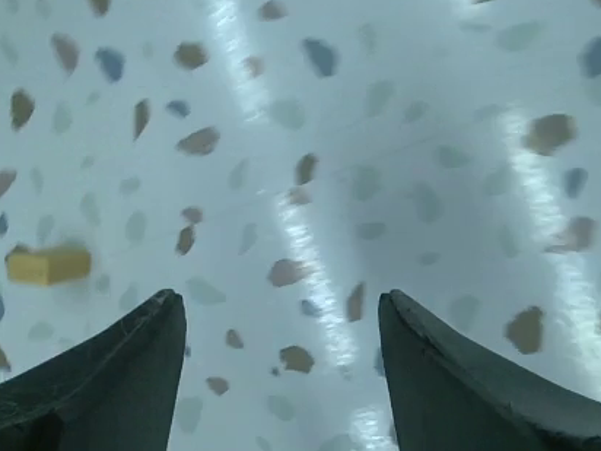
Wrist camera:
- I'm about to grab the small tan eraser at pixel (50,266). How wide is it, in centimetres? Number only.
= 1.7
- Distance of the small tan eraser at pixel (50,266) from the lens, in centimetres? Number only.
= 25.9
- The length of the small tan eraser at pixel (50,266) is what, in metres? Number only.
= 0.037
